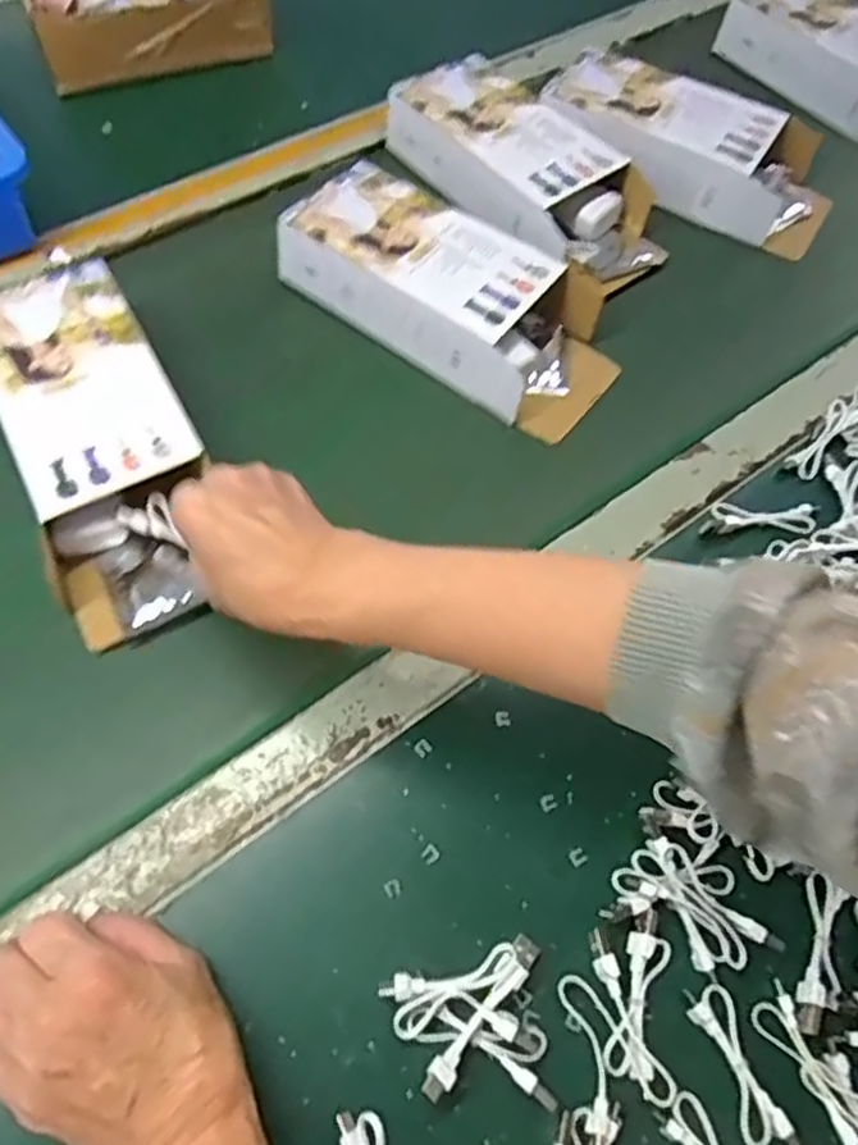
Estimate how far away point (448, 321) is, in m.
0.567
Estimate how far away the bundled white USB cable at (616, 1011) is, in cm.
38.0
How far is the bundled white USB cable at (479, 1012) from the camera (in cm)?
36.6
